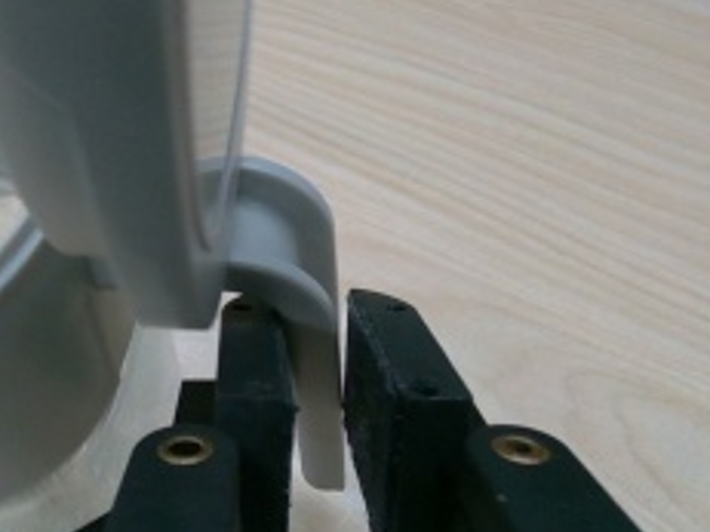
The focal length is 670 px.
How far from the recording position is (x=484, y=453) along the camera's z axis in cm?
7.3

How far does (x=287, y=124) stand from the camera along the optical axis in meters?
0.261

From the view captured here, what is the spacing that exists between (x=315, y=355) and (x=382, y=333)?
0.018 meters

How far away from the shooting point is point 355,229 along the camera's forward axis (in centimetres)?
22.4

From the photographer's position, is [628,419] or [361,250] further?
[361,250]

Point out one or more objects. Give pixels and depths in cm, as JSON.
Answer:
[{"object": "lid", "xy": [96, 106], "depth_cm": 5.5}]

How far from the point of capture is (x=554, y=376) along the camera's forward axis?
18.9cm

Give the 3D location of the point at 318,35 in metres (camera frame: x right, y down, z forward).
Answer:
(-0.018, -0.104, 0.309)

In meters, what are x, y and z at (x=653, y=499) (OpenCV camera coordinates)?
(0.070, 0.056, 0.166)

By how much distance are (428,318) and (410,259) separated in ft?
0.078

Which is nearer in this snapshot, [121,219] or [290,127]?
[121,219]

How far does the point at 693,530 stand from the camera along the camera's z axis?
162mm

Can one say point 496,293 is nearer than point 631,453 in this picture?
No

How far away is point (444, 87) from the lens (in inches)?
11.19

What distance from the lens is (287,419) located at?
0.075m

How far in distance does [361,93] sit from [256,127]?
0.047 meters

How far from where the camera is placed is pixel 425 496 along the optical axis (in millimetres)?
78

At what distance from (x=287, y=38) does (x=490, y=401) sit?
0.198 meters
